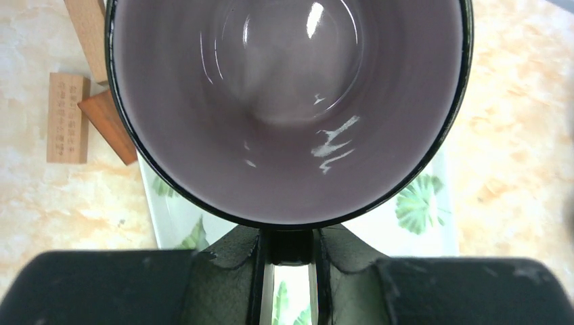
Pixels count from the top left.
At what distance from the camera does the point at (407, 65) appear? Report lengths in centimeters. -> about 9.7 cm
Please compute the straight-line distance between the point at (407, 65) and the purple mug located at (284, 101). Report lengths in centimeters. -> about 5.4 cm
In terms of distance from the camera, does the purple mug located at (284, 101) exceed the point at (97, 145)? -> no
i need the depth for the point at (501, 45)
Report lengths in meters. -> about 0.353 m
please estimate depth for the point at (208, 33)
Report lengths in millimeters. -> about 116 mm
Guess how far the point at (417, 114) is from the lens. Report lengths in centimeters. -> about 9.0 cm
